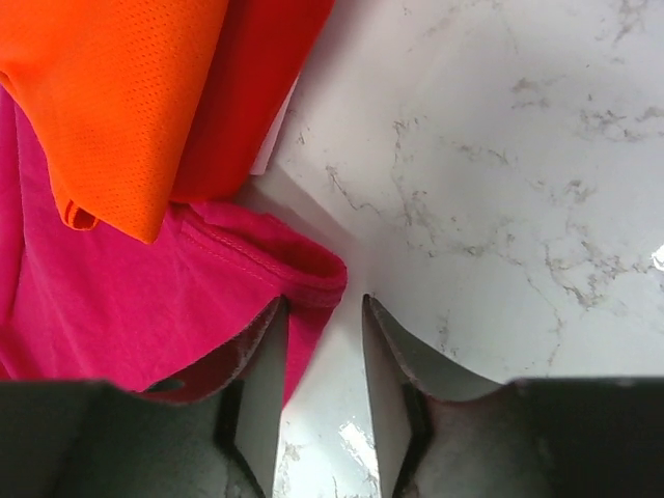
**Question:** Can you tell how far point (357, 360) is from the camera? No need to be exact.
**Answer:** It's about 0.16 m away.

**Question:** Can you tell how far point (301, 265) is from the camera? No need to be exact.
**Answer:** It's about 0.15 m away.

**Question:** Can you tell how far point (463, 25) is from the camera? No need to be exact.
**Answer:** It's about 0.13 m away.

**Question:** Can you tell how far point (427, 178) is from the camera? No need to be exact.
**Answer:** It's about 0.14 m away.

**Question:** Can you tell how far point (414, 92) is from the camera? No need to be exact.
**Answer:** It's about 0.14 m away.

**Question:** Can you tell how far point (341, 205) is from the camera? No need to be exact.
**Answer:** It's about 0.16 m away.

